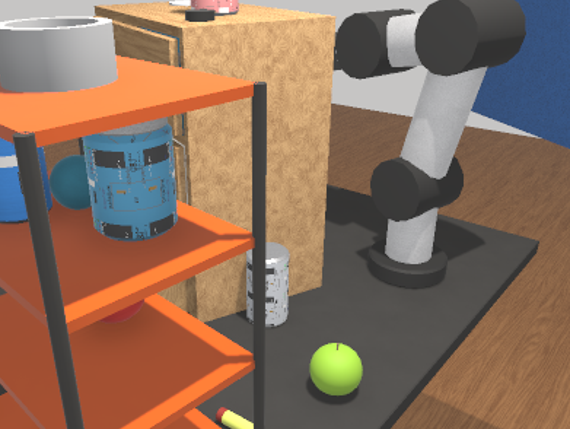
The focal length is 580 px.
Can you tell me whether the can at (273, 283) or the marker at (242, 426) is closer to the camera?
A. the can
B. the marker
B. the marker
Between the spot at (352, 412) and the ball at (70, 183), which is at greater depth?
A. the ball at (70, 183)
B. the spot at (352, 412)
B. the spot at (352, 412)
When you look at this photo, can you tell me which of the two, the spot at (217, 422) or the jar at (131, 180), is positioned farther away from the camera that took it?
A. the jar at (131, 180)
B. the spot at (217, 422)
B. the spot at (217, 422)
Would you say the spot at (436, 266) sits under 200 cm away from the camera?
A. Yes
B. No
A. Yes
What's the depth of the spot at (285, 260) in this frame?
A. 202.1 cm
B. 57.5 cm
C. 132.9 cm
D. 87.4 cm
D. 87.4 cm
